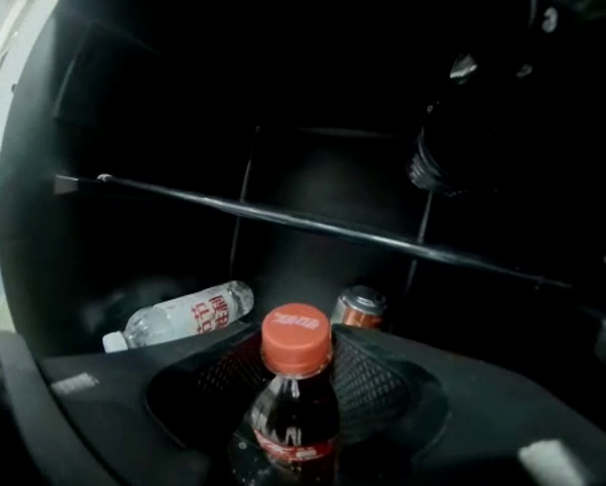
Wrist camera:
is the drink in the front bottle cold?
i can't tell its temperature from a photo.
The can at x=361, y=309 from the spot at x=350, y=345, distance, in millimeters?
159
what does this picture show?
it shows a few drink containers in a dark space, seen from a camera that seems to be on a gripper.
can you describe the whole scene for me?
a dark, black-walled space holds a clear bottle lying on its side, a can, and a dark drink bottle with a red cap up close. a thin shiny bar runs across the middle, and black parts that look like a gripper fill the bottom of the view.
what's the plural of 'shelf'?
the plural of 'shelf' is 'shelves'.
